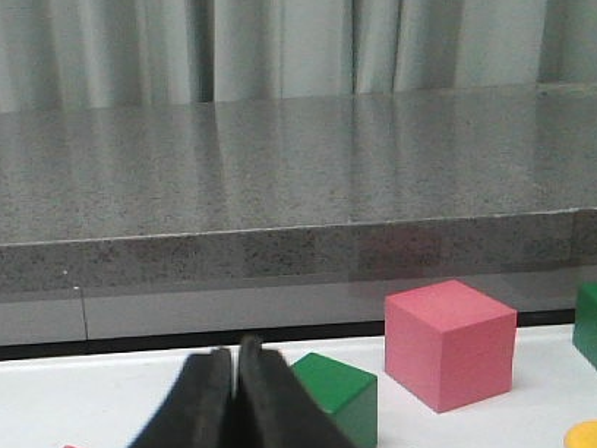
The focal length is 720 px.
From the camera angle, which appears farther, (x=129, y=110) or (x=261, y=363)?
(x=129, y=110)

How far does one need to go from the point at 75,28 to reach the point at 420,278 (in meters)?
0.765

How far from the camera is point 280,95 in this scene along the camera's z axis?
115.3 centimetres

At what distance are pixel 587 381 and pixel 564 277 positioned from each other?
94mm

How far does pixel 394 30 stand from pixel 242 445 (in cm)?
109.6

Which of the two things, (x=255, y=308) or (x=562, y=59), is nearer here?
(x=255, y=308)

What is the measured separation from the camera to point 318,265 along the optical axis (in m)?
0.548

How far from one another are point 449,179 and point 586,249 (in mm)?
129

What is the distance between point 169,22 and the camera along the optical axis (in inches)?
42.99

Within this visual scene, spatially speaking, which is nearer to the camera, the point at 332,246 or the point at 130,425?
the point at 130,425

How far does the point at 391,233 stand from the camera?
0.544 meters

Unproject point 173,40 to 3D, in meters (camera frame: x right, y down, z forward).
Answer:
(-0.193, -0.284, 1.100)

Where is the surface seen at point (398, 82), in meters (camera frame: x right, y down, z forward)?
(0.157, -0.223, 1.160)

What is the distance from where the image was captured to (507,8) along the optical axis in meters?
1.149

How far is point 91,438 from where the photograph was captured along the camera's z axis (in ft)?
1.491

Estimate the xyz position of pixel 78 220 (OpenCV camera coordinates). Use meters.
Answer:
(-0.177, -0.003, 0.566)

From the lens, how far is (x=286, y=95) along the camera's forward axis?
3.756 ft

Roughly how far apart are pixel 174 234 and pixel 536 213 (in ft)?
0.878

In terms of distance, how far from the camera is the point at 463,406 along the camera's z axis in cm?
48.4

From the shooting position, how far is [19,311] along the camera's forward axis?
0.544m

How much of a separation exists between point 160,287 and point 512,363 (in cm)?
25.8

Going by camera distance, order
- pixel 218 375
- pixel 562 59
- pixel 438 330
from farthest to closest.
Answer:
pixel 562 59
pixel 438 330
pixel 218 375

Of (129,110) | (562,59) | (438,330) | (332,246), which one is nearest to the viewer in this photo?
(438,330)
